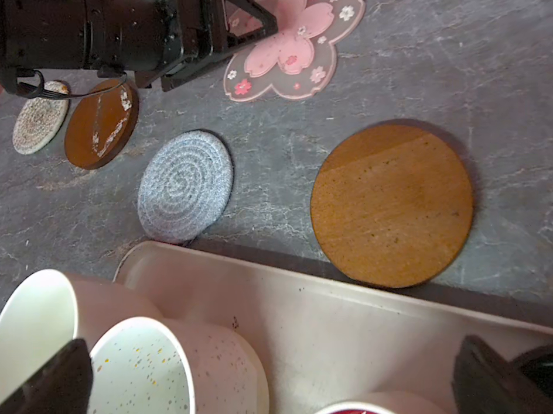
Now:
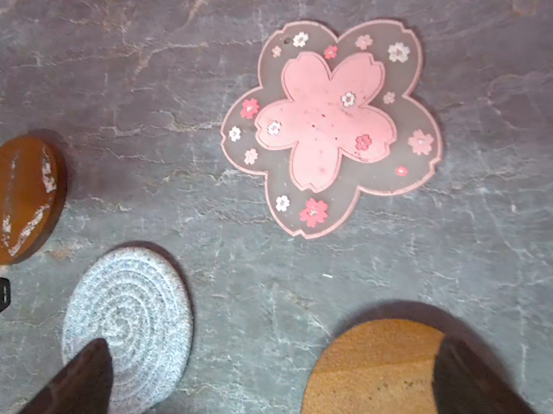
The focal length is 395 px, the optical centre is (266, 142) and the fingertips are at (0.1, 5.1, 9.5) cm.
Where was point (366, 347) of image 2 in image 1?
[356, 147]
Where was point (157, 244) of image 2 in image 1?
[206, 128]
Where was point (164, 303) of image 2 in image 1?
[212, 160]
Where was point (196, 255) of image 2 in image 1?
[234, 128]
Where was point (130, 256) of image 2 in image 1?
[187, 137]
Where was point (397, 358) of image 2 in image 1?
[378, 148]
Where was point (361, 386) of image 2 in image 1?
[352, 173]
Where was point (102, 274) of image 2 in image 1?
[166, 154]
